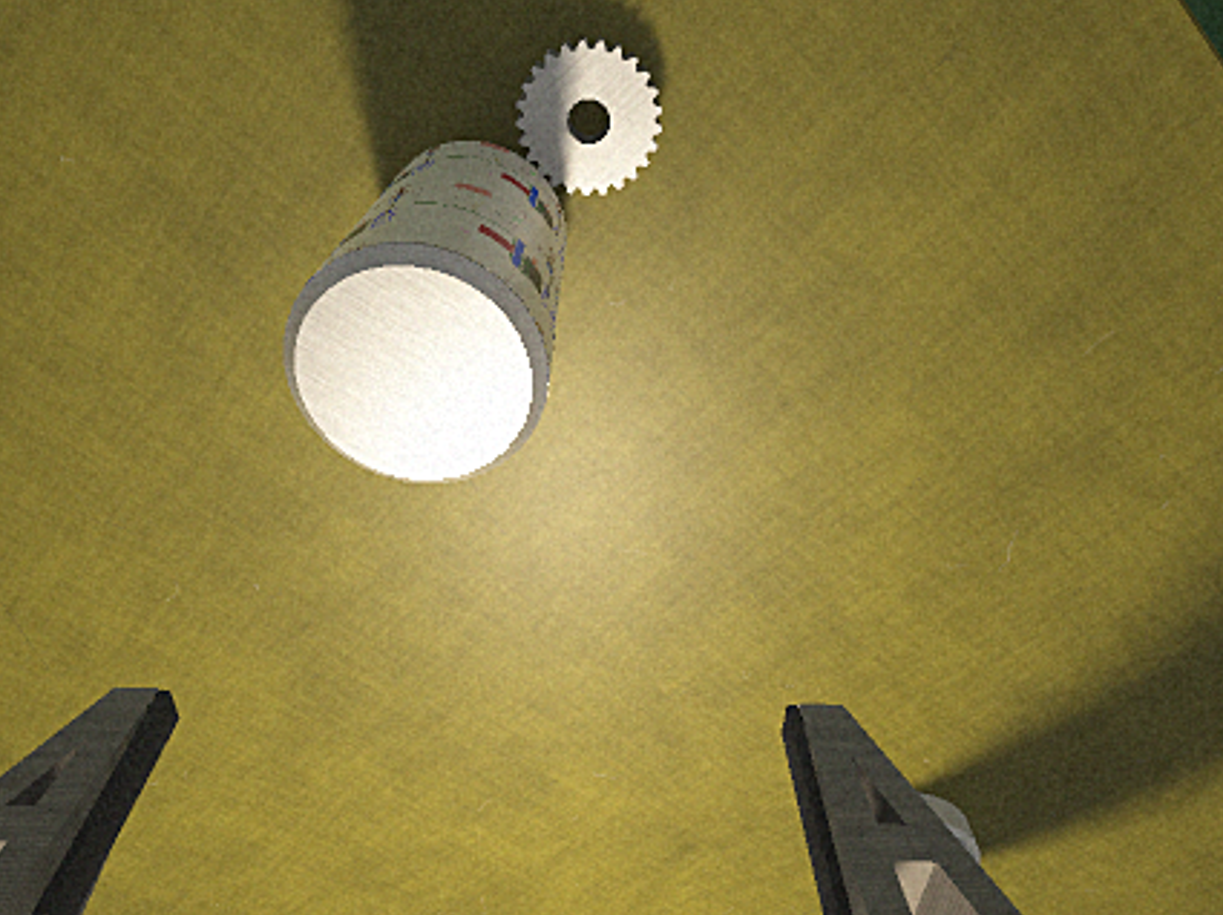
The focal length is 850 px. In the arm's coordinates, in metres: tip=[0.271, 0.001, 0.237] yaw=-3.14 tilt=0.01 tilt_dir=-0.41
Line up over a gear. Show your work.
Gear: pixel (574, 145)
Where the gripper would land: (565, 177)
Error right in the picture ≈ 0.002 m
Error up in the picture ≈ 0.010 m
Picture right, in the arm's axes = (cos(yaw), sin(yaw)) = (cos(-3.14), sin(-3.14)) = (-1.000, -0.002)
Picture up, in the arm's axes = (-sin(yaw), cos(yaw)) = (0.002, -1.000)
Move = error right × picture right + error up × picture up = 0.002 × (-1.000, -0.002) + 0.010 × (0.002, -1.000) = (-0.002, -0.010) m
Goal = tip + move = (0.271, 0.001) + (-0.002, -0.010) = (0.269, -0.009) m
Distance to move = √((-0.002)² + (-0.010)²) = 0.010 m
Lined up already (within 0.02 m)? 0.010 < 0.02, so yes
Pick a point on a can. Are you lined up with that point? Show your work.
Can: pixel (435, 317)
Where the gripper would land: (565, 177)
Error right in the picture ≈ -0.027 m
Error up in the picture ≈ -0.008 m
Picture right, in the arm's axes = (cos(yaw), sin(yaw)) = (cos(-3.14), sin(-3.14)) = (-1.000, -0.002)
Picture up, in the arm's axes = (-sin(yaw), cos(yaw)) = (0.002, -1.000)
Move = error right × picture right + error up × picture up = -0.027 × (-1.000, -0.002) + (-0.008) × (0.002, -1.000) = (0.027, 0.008) m
Goal = tip + move = (0.271, 0.001) + (0.027, 0.008) = (0.298, 0.009) m
Distance to move = √(0.027² + 0.008²) = 0.028 m
Lined up (within 0.02 m)? 0.028 ≥ 0.02, so no
